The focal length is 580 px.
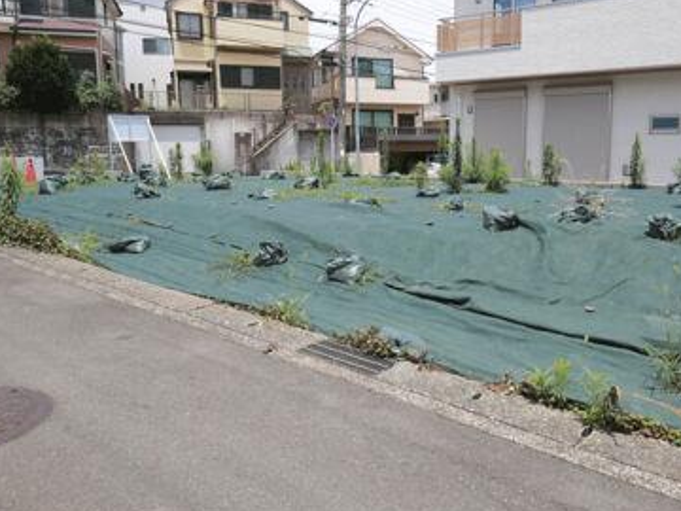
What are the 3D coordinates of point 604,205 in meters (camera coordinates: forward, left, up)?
(7.26, -3.49, 0.66)

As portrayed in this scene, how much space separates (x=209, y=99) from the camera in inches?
1281

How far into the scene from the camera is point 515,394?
10.3ft

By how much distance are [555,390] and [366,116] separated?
1337 inches

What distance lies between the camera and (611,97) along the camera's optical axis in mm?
12737

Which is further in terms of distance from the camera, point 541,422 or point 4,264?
point 4,264

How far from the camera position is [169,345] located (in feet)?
13.7

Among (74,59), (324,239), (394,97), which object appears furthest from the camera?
(394,97)

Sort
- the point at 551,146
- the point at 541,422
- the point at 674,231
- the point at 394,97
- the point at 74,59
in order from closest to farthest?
1. the point at 541,422
2. the point at 674,231
3. the point at 551,146
4. the point at 74,59
5. the point at 394,97

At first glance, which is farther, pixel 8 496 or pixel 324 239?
pixel 324 239

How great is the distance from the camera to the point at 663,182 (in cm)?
1216

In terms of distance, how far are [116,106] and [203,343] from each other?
22264 millimetres

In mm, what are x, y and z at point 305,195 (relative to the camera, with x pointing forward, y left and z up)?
(9715, 552, 996)

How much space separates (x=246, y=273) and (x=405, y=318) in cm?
194

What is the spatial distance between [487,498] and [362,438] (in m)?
0.71

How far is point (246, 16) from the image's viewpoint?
30.7m

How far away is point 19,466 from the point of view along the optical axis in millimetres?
2779

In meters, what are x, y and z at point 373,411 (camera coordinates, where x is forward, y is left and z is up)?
(3.08, -0.18, -0.81)

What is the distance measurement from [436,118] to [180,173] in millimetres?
24953

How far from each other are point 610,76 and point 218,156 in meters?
17.3

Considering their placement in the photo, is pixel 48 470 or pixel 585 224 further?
pixel 585 224

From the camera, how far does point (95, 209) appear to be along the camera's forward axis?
30.1ft

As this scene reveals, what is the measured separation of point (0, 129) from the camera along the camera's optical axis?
22.1 m
